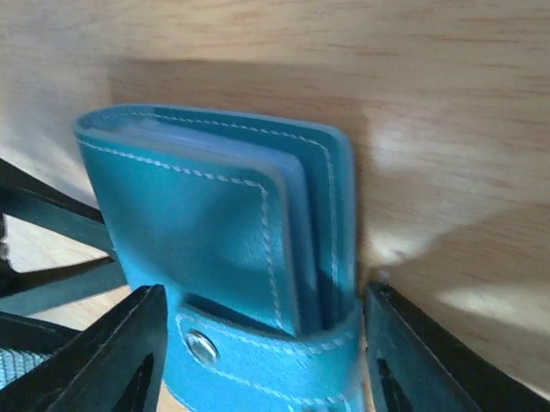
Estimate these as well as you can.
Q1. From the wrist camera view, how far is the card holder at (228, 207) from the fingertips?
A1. 3.1 cm

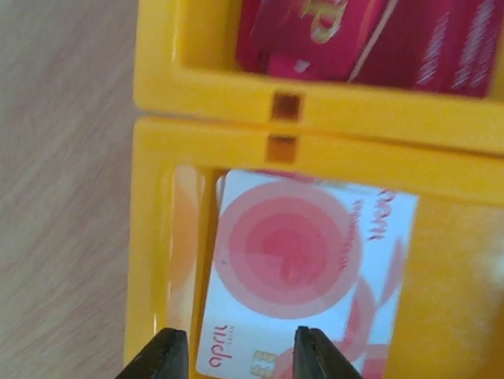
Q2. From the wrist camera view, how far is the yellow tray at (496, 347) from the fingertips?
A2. 13.6 cm

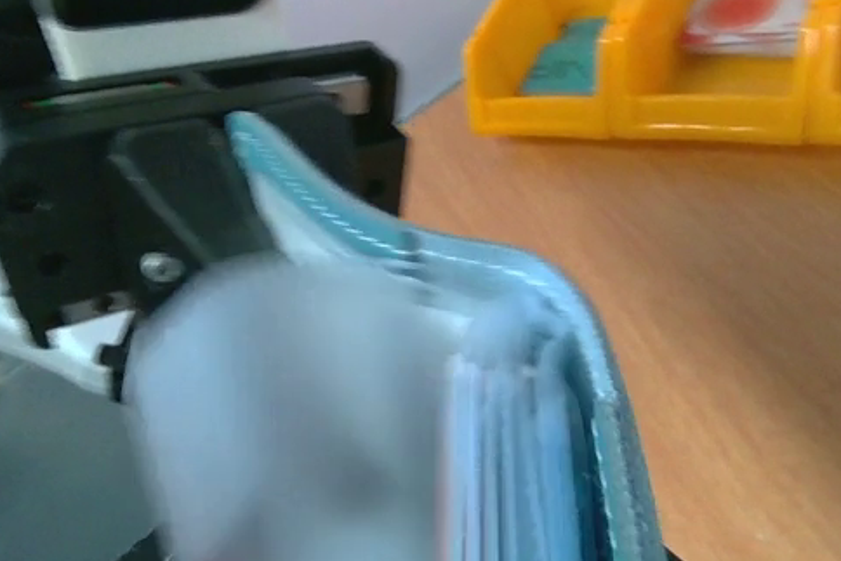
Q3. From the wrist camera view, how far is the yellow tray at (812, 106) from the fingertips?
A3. 40.1 cm

